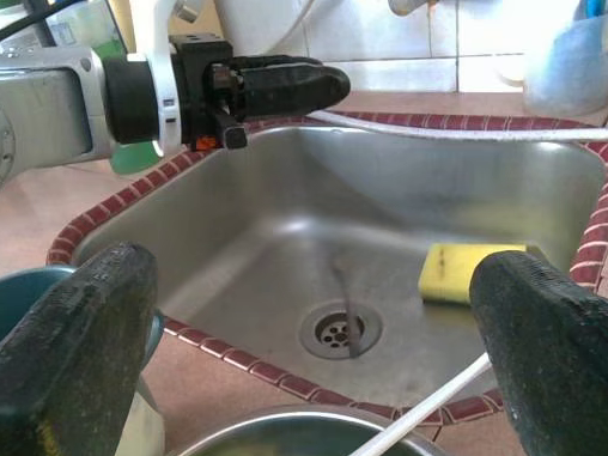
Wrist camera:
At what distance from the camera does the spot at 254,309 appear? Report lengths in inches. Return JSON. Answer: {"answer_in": 21.3}
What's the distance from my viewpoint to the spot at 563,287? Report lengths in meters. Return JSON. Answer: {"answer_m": 0.079}
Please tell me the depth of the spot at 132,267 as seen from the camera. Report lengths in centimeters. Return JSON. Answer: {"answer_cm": 8.7}
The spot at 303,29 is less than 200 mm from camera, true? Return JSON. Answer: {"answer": false}
